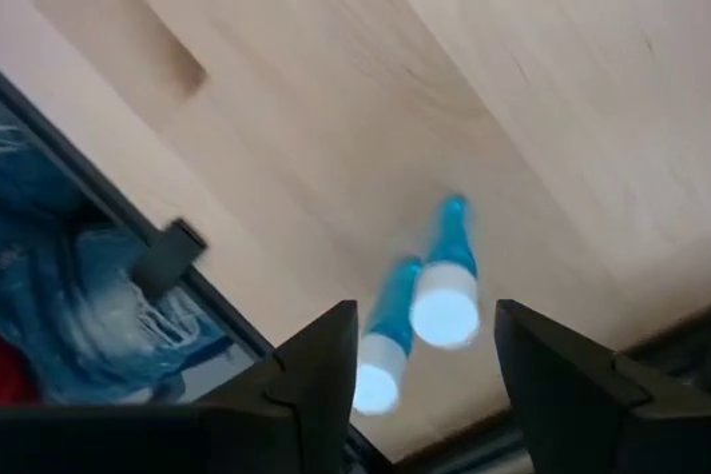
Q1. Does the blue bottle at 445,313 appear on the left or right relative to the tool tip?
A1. Right, judging by the image.

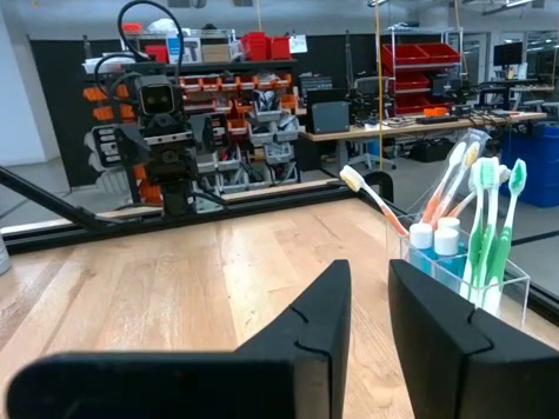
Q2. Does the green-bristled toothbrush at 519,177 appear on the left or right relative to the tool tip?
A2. Right, judging by the image.

